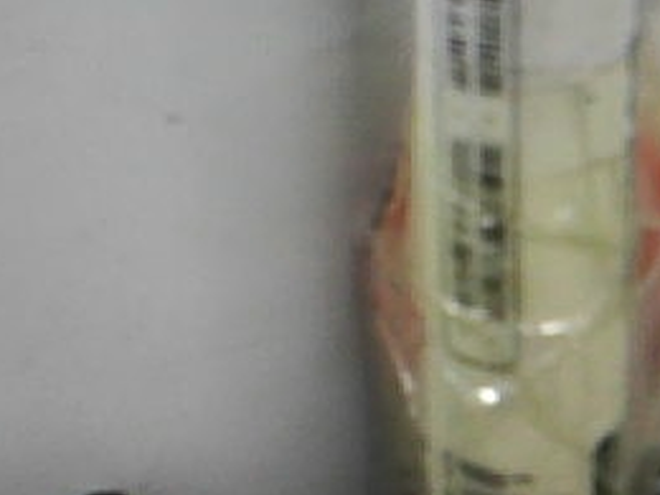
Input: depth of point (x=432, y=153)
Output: about 8 cm
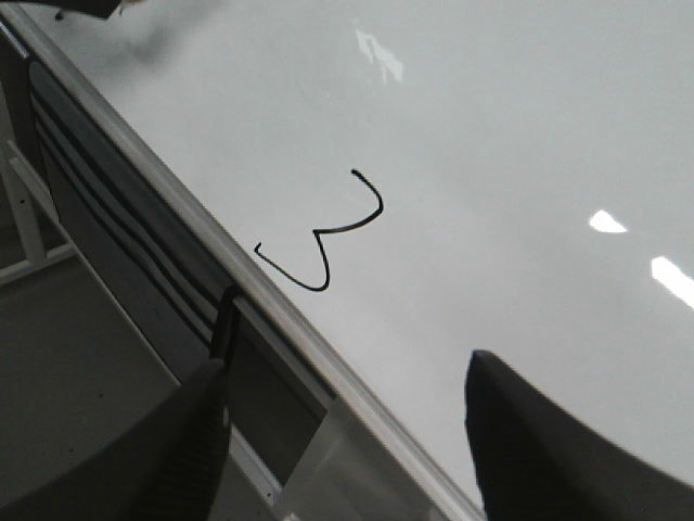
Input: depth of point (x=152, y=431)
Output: about 8 cm
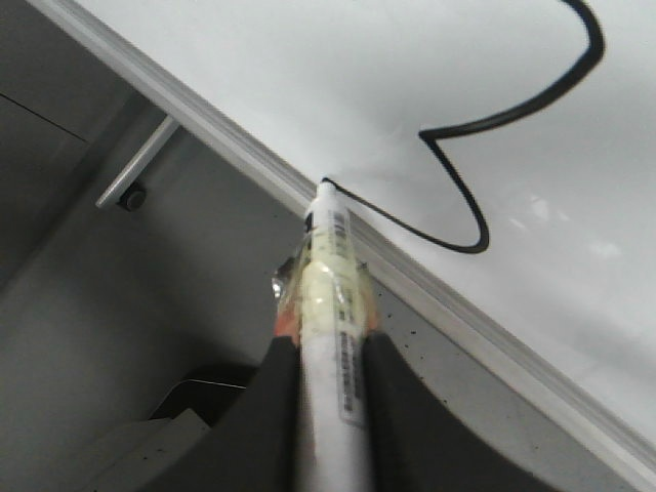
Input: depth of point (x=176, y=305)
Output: about 111 cm
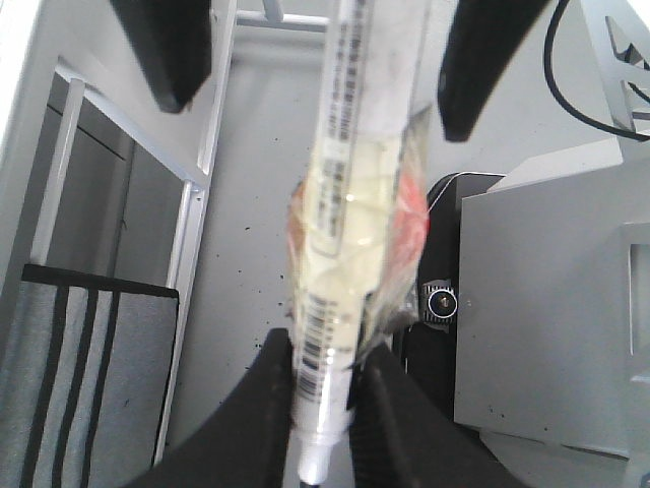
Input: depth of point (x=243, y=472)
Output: about 6 cm
